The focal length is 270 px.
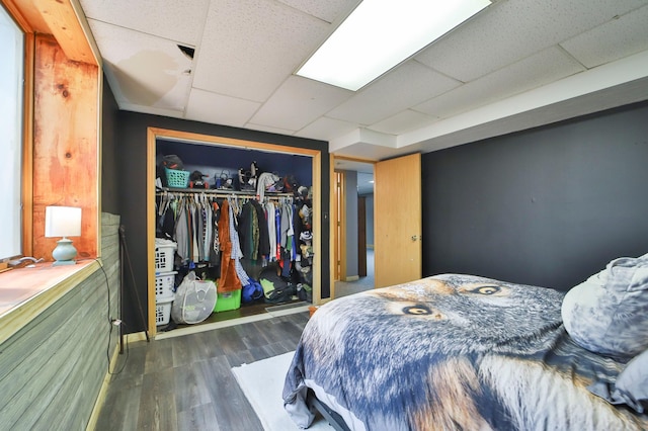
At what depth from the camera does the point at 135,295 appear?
2.68m

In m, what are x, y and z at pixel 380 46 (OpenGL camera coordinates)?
(0.35, 1.04, -1.68)

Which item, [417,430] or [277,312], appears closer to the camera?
[417,430]

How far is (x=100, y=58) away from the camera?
1756 mm

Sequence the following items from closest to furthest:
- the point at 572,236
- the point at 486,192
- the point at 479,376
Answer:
the point at 479,376
the point at 572,236
the point at 486,192

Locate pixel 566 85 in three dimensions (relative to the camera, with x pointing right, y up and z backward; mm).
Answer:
(1845, 990, -2070)

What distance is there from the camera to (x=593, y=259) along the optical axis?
2342mm

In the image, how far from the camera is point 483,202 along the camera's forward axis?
3115 millimetres

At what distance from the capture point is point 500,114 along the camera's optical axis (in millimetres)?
2477

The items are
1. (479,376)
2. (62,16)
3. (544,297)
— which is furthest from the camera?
(544,297)

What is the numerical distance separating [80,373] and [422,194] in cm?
373

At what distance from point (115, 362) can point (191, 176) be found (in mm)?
2168

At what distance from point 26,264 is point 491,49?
2935 millimetres

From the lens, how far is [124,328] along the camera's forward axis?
8.47 ft

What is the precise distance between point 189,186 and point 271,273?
1.61 metres

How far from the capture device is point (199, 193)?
3.47m

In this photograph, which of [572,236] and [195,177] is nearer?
[572,236]

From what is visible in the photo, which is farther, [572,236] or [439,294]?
[572,236]

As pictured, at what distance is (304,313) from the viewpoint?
3.43 m

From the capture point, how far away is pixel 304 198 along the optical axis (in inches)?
162

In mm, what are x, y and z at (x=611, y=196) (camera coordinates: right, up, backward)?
(2365, 154, -2242)

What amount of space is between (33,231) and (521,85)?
348 cm

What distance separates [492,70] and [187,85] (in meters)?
2.30
